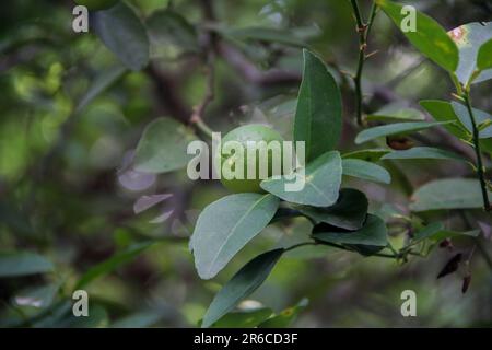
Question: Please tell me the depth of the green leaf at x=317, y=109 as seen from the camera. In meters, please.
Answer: The depth is 0.587 meters.

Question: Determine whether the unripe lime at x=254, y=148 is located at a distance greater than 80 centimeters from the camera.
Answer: no

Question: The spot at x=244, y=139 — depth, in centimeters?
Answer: The camera is 58.4 centimeters from the spot at x=244, y=139.

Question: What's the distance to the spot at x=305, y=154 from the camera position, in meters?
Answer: The spot at x=305, y=154 sits about 0.590 meters away.

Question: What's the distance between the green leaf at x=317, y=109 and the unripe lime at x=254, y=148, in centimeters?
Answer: 4.2 centimeters

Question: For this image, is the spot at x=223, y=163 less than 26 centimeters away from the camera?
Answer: no

